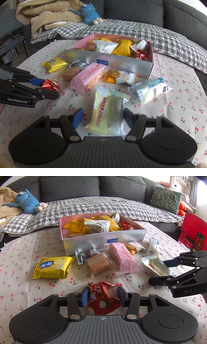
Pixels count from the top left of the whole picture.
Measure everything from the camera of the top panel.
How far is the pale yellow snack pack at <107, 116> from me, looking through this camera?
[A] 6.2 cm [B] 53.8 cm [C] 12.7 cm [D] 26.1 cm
[C] 12.7 cm

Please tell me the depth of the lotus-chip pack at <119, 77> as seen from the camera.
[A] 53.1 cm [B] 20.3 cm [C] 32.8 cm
[B] 20.3 cm

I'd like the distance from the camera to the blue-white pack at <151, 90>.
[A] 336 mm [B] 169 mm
[B] 169 mm

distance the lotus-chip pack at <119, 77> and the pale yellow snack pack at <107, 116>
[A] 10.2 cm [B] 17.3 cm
[A] 10.2 cm

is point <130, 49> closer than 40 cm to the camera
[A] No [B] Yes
[B] Yes

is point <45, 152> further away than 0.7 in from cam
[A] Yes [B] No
[A] Yes

